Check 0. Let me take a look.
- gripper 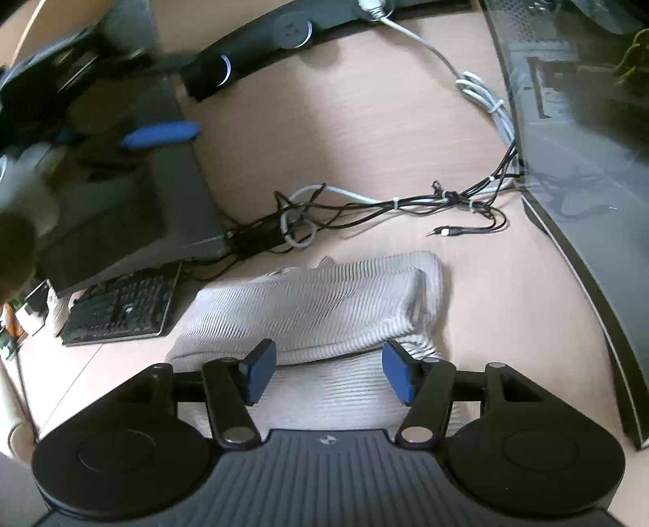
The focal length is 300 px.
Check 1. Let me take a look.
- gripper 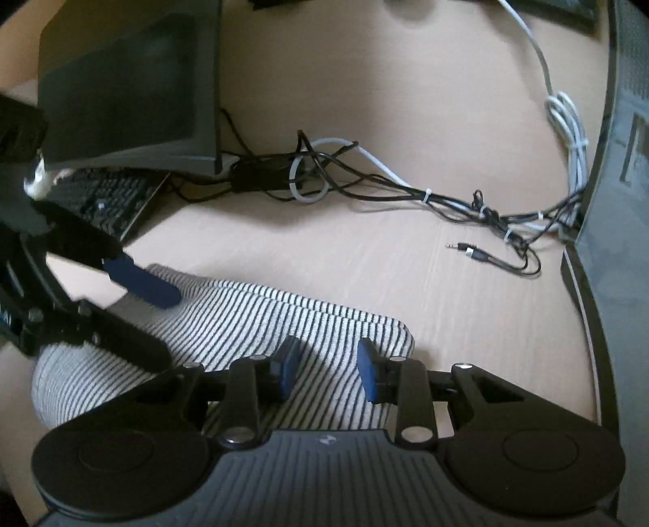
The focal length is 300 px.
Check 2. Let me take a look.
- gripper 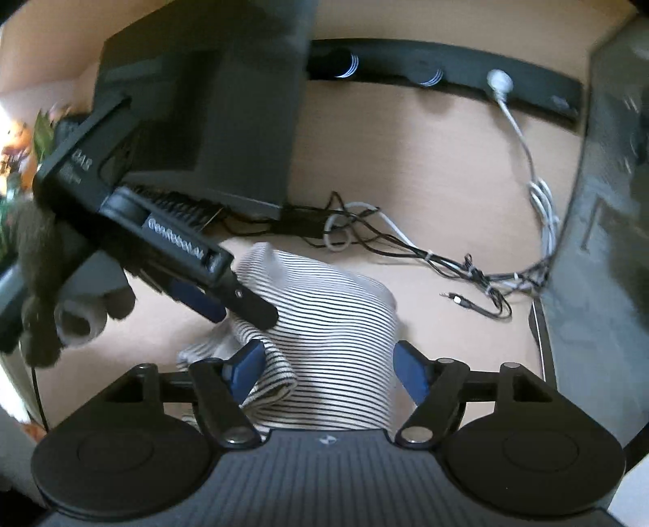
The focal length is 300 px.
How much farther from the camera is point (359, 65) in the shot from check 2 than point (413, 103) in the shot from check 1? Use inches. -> 3.6 in
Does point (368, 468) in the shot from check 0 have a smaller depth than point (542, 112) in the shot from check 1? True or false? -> true
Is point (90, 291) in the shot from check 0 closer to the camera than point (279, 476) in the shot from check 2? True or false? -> false
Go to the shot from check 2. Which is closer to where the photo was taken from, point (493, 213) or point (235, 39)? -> point (235, 39)
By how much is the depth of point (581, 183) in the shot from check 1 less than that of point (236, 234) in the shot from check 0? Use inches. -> 11.2 in
